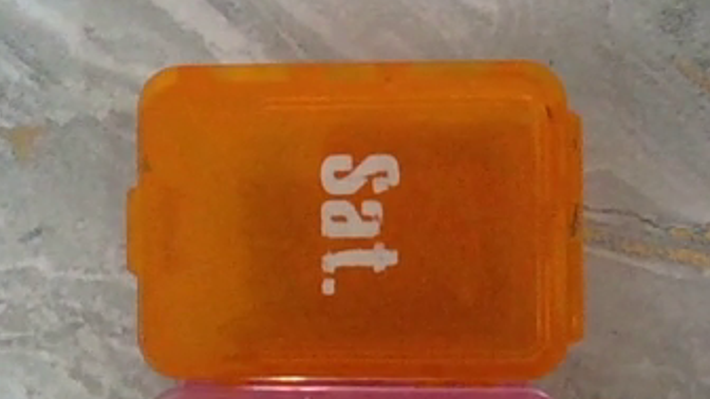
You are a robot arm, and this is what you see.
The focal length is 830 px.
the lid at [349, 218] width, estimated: 1.1 in
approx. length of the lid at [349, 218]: 1.6 in
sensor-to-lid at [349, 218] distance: 2.9 in
